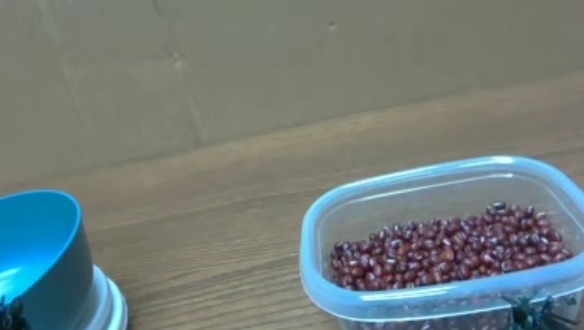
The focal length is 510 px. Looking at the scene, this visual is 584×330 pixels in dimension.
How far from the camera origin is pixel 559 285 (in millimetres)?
244

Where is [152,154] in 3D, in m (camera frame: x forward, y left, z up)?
(0.661, 0.186, 0.014)

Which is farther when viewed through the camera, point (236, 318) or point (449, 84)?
point (449, 84)

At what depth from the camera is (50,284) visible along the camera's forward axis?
0.290 meters

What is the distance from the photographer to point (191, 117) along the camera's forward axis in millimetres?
635

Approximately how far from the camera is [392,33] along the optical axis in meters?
0.581

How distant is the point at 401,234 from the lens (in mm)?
343

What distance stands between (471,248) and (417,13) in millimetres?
338

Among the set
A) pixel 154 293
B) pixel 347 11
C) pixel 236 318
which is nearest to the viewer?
pixel 236 318

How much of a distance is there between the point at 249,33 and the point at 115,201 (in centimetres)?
25.0

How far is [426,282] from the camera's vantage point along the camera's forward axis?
0.967 ft

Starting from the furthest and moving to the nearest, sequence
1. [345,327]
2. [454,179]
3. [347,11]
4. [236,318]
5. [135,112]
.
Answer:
[135,112], [347,11], [236,318], [454,179], [345,327]

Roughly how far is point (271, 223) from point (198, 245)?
0.069 metres

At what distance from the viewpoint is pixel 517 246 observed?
1.005 ft

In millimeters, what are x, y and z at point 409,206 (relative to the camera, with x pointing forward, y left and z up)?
(346, -78, -27)

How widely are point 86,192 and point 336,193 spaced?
15.59 inches

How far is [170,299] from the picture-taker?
0.400 metres

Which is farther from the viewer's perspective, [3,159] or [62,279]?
[3,159]

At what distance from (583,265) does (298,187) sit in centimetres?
29.2

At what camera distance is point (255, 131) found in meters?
0.641

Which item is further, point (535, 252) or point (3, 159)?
point (3, 159)

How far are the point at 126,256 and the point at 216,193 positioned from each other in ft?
0.376

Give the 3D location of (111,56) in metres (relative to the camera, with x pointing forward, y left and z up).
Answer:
(0.603, 0.223, 0.133)
